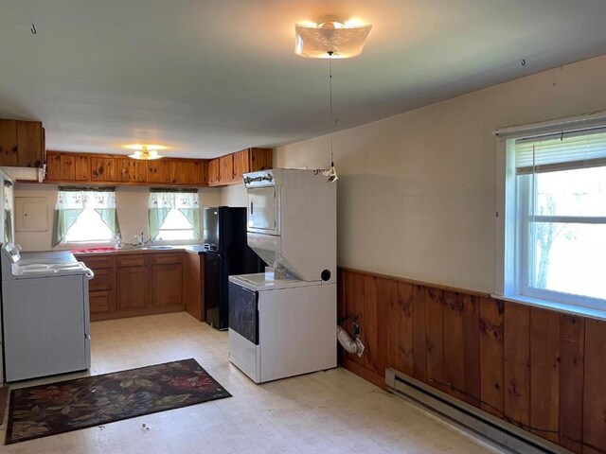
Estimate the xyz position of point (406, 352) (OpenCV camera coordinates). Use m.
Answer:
(0.79, 0.96, 3.39)

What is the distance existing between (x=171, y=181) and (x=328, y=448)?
4.70 meters

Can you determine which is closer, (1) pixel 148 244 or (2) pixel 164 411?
(2) pixel 164 411

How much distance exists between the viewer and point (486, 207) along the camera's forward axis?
274cm

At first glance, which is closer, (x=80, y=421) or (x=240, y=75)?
(x=240, y=75)

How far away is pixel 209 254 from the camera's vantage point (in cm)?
548

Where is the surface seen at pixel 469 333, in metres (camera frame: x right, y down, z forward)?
(1.08, 0.69, 2.87)

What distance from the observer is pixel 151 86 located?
2627 millimetres

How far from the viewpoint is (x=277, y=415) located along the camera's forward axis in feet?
10.1

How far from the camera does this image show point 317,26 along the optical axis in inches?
68.4

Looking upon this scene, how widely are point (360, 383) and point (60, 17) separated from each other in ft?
10.6

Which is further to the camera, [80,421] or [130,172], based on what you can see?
[130,172]

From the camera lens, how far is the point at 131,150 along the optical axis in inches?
215

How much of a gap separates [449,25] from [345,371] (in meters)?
3.04

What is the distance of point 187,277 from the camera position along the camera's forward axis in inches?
243

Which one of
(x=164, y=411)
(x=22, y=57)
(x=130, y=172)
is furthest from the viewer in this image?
(x=130, y=172)

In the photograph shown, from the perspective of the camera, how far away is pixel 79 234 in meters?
6.18

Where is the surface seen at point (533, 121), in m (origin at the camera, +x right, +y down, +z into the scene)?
(1.28, -0.59, 2.46)

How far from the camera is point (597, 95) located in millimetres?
2164

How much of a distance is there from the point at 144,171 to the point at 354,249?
3593mm

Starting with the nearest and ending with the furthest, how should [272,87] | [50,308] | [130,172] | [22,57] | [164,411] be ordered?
[22,57]
[272,87]
[164,411]
[50,308]
[130,172]

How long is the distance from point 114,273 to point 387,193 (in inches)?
158

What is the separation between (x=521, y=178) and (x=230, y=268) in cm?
339
